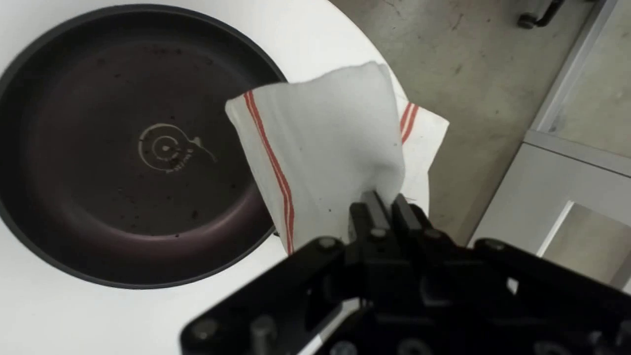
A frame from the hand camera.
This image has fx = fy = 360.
how much farther is the spot at <550, 58> compared to the spot at <98, 287>
A) 195 centimetres B) 119 centimetres C) 44 centimetres D) 73 centimetres
B
Where along the depth axis is the pale printed emblem seen at <165, 148>, counting from the camera?
A) 23 centimetres B) 43 centimetres
B
In this picture, how far from the camera is the spot at <369, 46>?
A) 25 centimetres B) 48 centimetres
B
The spot at <446, 71> vs the spot at <209, 212>: is the first one nearer the camera?
A) No B) Yes
A
